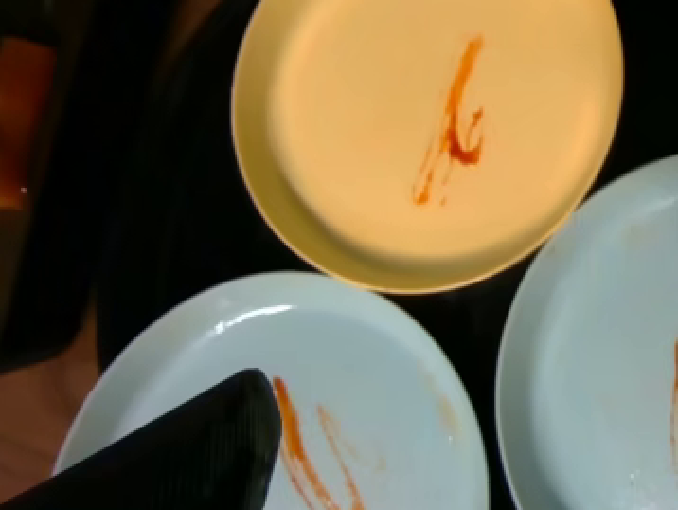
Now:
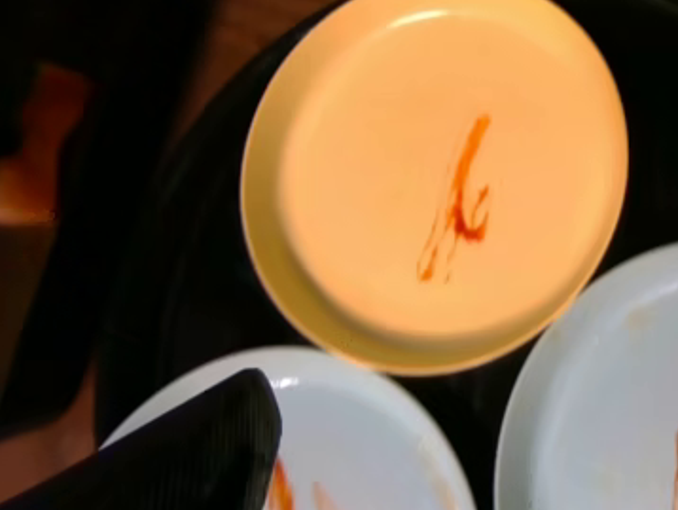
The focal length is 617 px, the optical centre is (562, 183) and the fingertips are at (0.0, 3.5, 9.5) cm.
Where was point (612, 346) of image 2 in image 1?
[609, 260]
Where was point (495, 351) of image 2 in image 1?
[492, 269]
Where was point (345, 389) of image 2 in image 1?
[345, 313]
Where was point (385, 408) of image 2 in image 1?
[384, 330]
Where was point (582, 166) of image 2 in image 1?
[577, 84]
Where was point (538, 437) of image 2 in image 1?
[538, 352]
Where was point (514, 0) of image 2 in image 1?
out of view
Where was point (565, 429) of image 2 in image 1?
[564, 343]
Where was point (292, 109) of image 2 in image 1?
[281, 35]
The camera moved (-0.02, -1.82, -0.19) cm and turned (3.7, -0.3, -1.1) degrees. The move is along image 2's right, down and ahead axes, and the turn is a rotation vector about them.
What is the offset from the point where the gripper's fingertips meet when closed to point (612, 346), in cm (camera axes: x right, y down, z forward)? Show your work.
Same point in image 1: (609, 260)
Lens distortion: small
With the camera's turn undone = (609, 260) rotated by (-3.7, 0.3, 1.1) degrees = (611, 302)
Parallax in y = 302 - 346 = -44 px
Pixels from centre = 302 - 183 = 119 px
Depth = (focal length * move down - pixels from centre * move ahead) / parallax = (617 * (-1.82) - 119 * (-0.19)) / (-44) = (-1122.94 - (-22.61)) / (-44) = -1100.33 / (-44) = 25.0 cm
Right of the camera = (x - centre x) * depth / focal length = (612 - 562) * 25.0 / 617 = 2.0 cm
Down from the camera = (y - centre y) * depth / focal length = (346 - 183) * 25.0 / 617 = 6.6 cm
Offset = (right, down, depth) - fingertips = (2.0, 6.6, 25.0) - (0.0, 3.5, 9.5) = (2.0, 3.1, 15.5) cm
Between the fingers? no
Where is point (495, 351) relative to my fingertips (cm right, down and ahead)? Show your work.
Same point in image 1: (492, 269)
Lens distortion: small
With the camera's turn undone = (492, 269) rotated by (-3.7, 0.3, 1.1) degrees = (492, 309)
Parallax in y = 309 - 351 = -42 px
Pixels from centre = 309 - 183 = 126 px
Depth = (focal length * move down - pixels from centre * move ahead) / parallax = (617 * (-1.82) - 126 * (-0.19)) / (-42) = (-1122.94 - (-23.94)) / (-42) = -1099 / (-42) = 26.2 cm
Right of the camera = (x - centre x) * depth / focal length = (495 - 562) * 26.2 / 617 = -2.8 cm
Down from the camera = (y - centre y) * depth / focal length = (351 - 183) * 26.2 / 617 = 7.1 cm
Offset = (right, down, depth) - fingertips = (-2.8, 7.1, 26.2) - (0.0, 3.5, 9.5) = (-2.8, 3.6, 16.7) cm
Between the fingers? no
